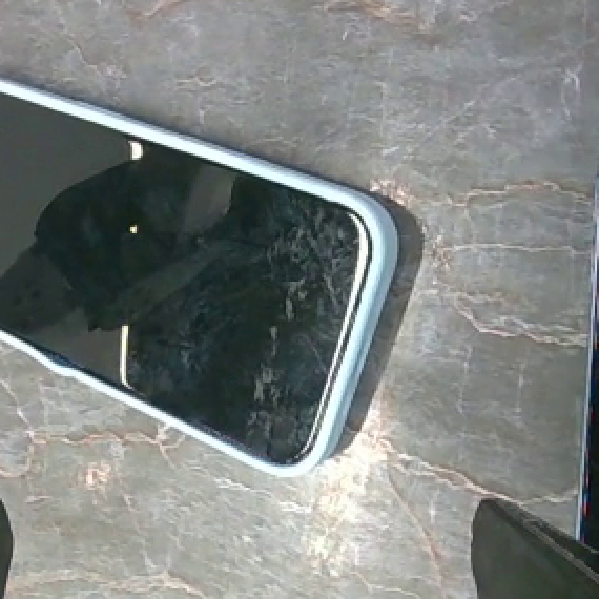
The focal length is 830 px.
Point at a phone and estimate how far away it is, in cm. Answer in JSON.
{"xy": [192, 276], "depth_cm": 21.8}
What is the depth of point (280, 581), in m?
0.24
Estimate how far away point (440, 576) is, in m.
0.21
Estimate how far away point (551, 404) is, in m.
0.19
